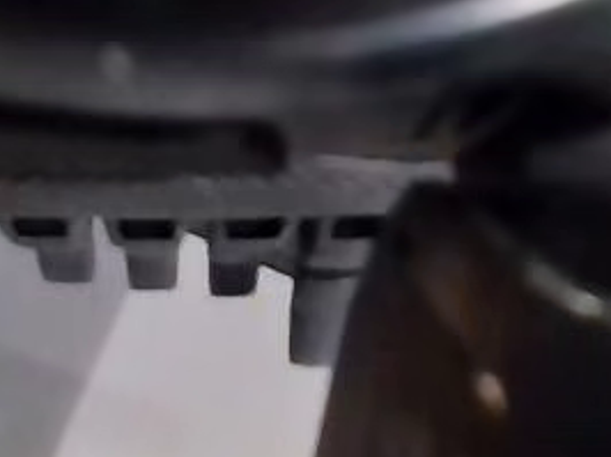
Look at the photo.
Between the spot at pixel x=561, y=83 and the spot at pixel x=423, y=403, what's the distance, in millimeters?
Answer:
Straight line: 26 millimeters.
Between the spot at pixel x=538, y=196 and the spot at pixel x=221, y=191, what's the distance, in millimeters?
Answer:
Straight line: 35 millimeters.
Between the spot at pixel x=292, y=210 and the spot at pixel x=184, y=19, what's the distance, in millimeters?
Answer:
Straight line: 36 millimeters.
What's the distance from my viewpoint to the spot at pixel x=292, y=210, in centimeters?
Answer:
It's about 8.5 centimeters away.
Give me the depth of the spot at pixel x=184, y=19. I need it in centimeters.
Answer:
That's 5.2 centimeters.
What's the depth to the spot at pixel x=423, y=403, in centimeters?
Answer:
Its depth is about 5.4 centimeters.
